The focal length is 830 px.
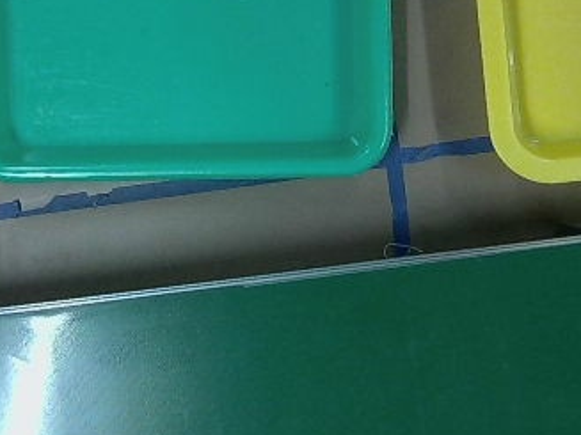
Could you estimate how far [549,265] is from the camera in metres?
0.437

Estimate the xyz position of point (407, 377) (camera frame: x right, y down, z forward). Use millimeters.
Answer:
(64, 87, 447)

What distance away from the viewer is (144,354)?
45.5cm

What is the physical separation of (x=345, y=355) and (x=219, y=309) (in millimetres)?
73

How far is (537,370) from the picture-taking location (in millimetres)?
443

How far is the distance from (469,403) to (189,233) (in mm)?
197

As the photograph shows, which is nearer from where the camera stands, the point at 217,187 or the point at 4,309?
the point at 4,309

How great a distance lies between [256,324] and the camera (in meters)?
0.450

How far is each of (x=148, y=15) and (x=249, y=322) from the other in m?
0.199

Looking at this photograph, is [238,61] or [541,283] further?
[238,61]

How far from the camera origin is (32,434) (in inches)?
18.22

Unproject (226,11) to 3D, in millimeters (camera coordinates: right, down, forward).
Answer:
(-39, -125, 502)

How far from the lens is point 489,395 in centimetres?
44.5

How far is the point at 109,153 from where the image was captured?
50.8cm

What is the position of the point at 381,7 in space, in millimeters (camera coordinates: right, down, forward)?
(53, -123, 479)

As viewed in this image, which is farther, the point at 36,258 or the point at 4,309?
the point at 36,258

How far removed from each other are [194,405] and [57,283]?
13.1 centimetres

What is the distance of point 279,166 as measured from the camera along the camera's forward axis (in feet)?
1.592

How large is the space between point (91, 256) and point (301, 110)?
6.25 inches

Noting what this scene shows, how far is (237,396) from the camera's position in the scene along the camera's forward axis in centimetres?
45.4

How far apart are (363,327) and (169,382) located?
0.360 feet
